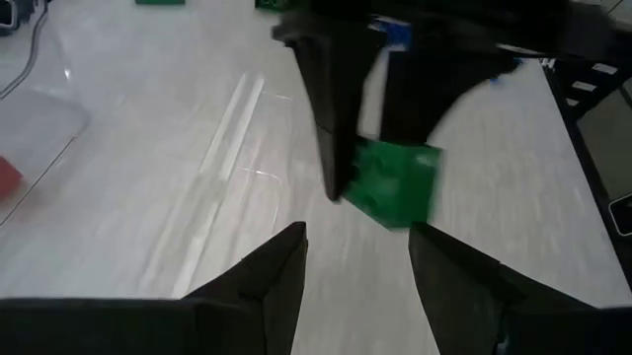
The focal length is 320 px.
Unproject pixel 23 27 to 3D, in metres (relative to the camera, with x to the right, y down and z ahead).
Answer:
(-0.341, -0.177, 0.366)

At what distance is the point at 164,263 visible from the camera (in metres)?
0.253

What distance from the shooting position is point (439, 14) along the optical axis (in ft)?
0.387

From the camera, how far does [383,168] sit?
0.125m

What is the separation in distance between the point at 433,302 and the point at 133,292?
23.4 cm

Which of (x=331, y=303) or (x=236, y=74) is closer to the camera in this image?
(x=331, y=303)

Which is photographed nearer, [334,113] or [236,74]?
[334,113]

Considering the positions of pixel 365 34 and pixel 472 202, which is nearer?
pixel 365 34

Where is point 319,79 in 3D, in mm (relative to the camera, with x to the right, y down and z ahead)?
(0, -39, 125)

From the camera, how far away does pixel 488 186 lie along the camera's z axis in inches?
14.19

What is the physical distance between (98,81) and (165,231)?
201 millimetres

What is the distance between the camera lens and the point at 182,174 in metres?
0.300

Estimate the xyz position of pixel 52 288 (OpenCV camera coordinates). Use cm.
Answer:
(-19.3, 7.8, 22.9)

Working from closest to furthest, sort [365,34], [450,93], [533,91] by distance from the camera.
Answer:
[365,34] < [450,93] < [533,91]

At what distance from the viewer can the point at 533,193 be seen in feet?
1.205

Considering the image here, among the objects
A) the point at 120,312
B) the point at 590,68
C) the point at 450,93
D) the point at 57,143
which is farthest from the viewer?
the point at 590,68

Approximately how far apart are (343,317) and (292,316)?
0.612 ft

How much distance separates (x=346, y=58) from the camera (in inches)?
4.33

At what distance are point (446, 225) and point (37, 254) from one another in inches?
13.85

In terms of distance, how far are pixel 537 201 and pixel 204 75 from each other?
1.355ft

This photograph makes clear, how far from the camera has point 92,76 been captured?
1.133ft

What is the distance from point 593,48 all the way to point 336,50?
11.2 centimetres

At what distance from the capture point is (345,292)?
0.266 m
